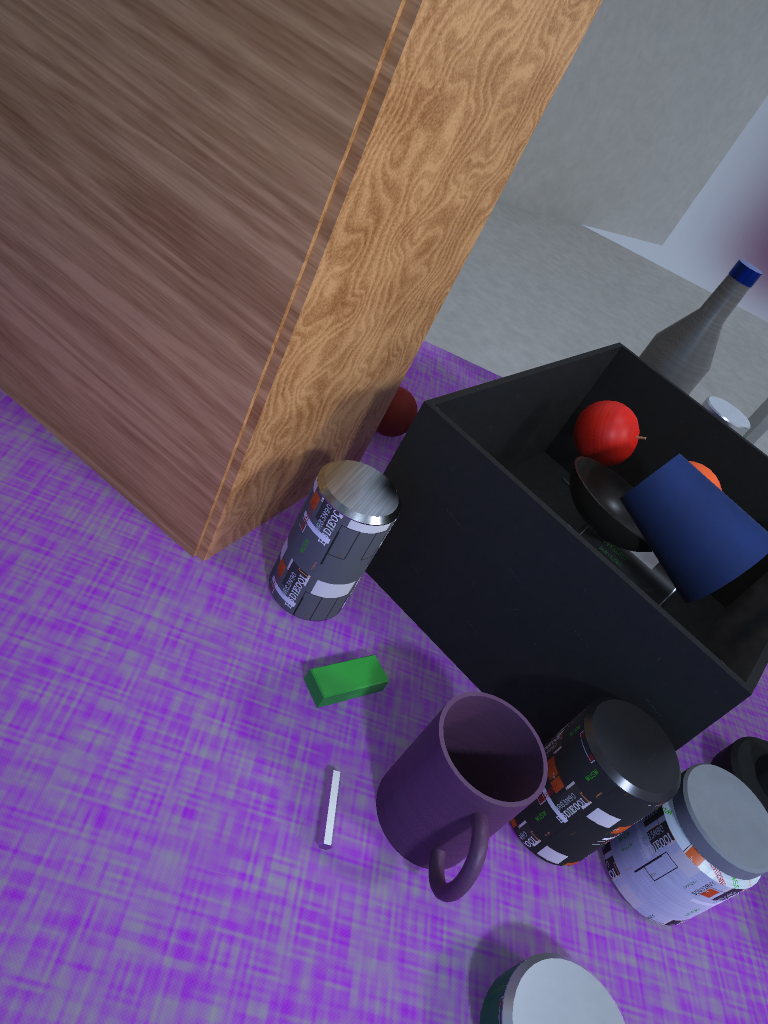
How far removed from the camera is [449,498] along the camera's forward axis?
55.9cm

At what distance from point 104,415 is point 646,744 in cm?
45.9

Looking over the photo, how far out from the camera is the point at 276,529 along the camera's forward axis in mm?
631

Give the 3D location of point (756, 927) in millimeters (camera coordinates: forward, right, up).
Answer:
(544, 282, -315)

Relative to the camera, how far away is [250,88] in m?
0.386

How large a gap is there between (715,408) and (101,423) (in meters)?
0.793

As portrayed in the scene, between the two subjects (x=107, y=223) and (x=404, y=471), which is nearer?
(x=107, y=223)

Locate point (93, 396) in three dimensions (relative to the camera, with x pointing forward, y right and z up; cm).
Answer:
(55.4, -22.4, 8.9)

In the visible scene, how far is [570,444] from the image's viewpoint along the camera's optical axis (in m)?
0.910

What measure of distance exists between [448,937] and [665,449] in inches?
23.39

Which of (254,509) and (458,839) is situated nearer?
(458,839)

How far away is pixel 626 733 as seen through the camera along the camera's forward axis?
472 mm

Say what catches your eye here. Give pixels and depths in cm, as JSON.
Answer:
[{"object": "can", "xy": [598, 782], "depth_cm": 45.0}, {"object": "block", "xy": [345, 680], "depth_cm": 52.7}]

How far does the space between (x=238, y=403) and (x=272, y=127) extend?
168 millimetres

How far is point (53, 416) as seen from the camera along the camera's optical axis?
0.590 m

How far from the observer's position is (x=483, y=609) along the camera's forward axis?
57.0cm

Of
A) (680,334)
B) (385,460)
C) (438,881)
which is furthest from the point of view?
(680,334)

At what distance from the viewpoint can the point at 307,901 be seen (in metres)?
0.422
